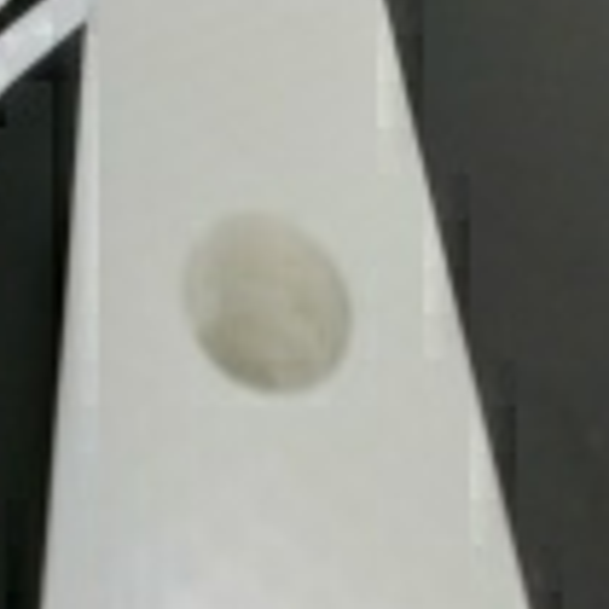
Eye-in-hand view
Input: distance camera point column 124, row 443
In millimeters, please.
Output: about 114 mm
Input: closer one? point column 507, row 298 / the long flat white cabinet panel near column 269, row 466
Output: the long flat white cabinet panel near column 269, row 466
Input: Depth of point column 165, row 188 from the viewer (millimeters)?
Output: about 143 mm
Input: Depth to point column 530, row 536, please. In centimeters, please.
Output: about 16.6 cm
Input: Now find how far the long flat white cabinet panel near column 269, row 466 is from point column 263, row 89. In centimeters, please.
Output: about 5.5 cm
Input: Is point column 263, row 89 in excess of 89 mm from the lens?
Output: yes
